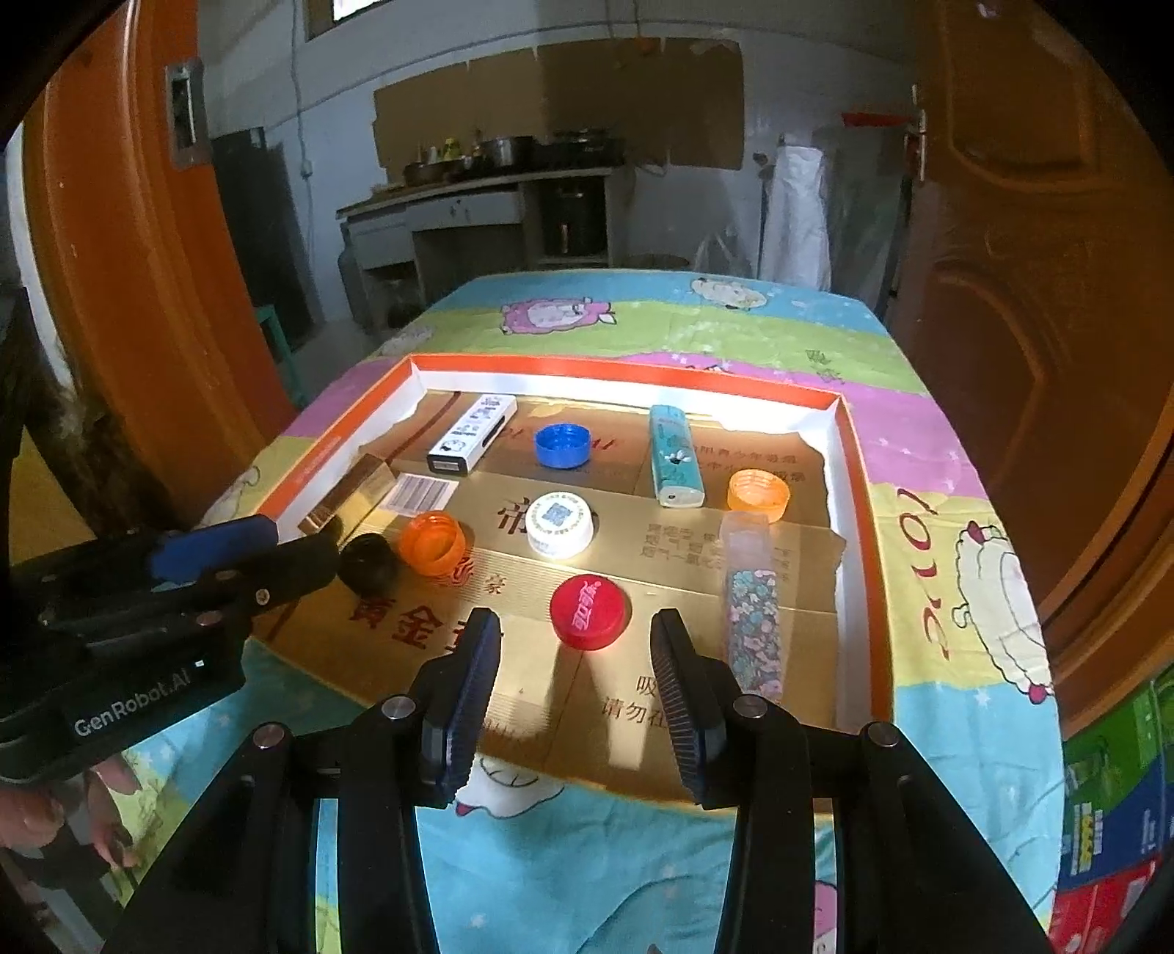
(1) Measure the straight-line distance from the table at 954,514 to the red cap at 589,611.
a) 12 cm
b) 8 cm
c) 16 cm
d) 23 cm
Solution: d) 23 cm
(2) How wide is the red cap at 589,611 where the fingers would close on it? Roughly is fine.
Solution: 3 cm
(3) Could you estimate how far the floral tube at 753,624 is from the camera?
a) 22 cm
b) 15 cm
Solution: b) 15 cm
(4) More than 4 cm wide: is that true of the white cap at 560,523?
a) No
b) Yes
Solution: a) No
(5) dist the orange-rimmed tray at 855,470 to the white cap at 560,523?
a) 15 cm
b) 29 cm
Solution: a) 15 cm
